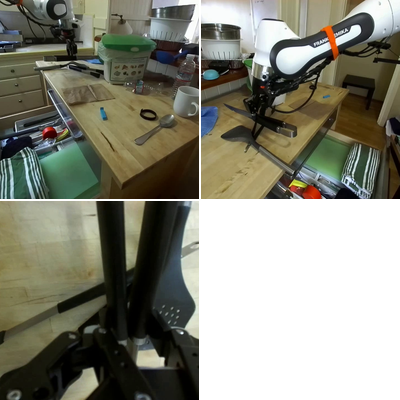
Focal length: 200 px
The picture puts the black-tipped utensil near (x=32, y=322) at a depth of 24.9 centimetres.
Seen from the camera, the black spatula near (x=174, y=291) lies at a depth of 22.6 centimetres.
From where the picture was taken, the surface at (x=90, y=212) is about 20.3 centimetres away.
